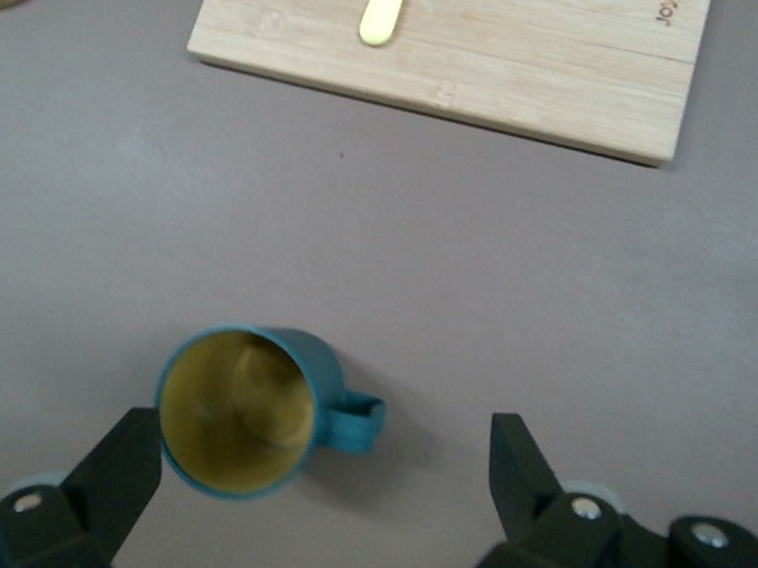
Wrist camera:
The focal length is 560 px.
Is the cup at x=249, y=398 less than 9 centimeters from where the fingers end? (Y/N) N
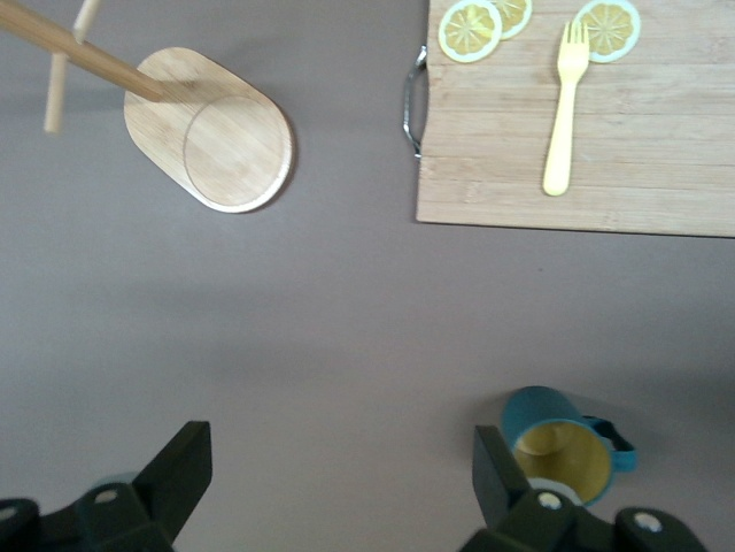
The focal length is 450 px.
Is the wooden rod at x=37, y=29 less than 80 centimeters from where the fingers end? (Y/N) Y
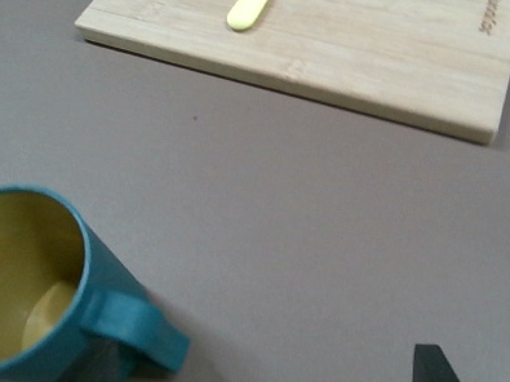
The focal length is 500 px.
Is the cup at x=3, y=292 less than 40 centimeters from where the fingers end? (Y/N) Y
